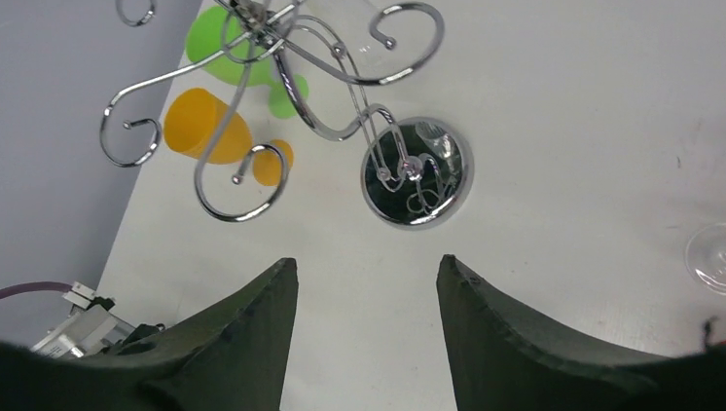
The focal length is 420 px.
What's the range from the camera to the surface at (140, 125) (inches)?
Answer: About 32 inches.
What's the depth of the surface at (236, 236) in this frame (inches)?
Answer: About 26 inches.
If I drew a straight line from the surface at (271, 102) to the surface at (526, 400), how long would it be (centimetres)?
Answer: About 67 centimetres.
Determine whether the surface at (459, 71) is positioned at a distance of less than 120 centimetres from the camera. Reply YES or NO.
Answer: YES.
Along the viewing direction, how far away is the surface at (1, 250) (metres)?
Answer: About 0.67 metres.
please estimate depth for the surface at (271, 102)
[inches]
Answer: About 27 inches.
